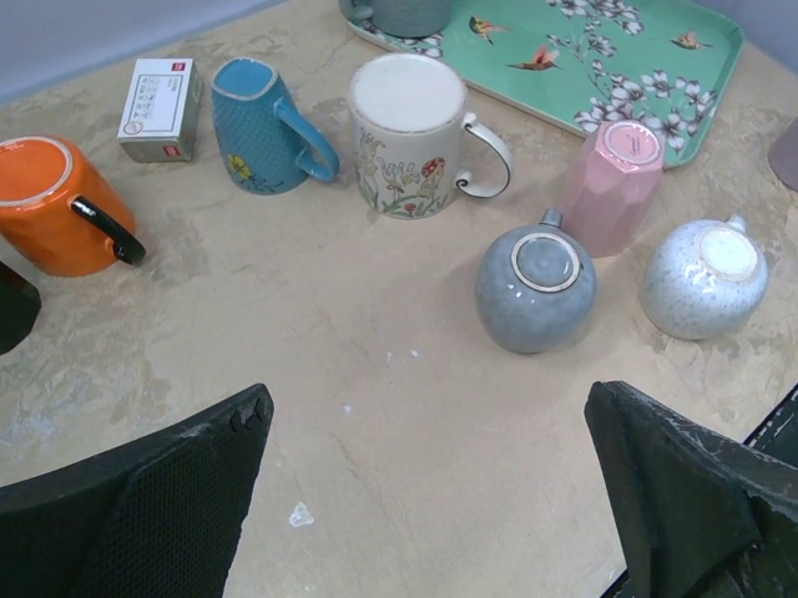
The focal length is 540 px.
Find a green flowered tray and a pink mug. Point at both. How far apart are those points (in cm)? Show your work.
Green flowered tray: at (587, 61), depth ≈ 64.7 cm
Pink mug: at (617, 167), depth ≈ 43.0 cm
Gap across the image ≈ 18.6 cm
Depth gap = 64.7 - 43.0 = 21.7 cm
Total distance = √(gap across the image² + depth gap²) = √(18.6² + 21.7²) = 28.6 cm
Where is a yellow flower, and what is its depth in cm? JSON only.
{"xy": [235, 161], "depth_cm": 48.0}
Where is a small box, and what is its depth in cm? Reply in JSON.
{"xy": [158, 121], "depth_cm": 49.7}
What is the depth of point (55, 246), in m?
0.418
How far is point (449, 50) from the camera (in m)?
0.630
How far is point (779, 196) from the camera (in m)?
0.581
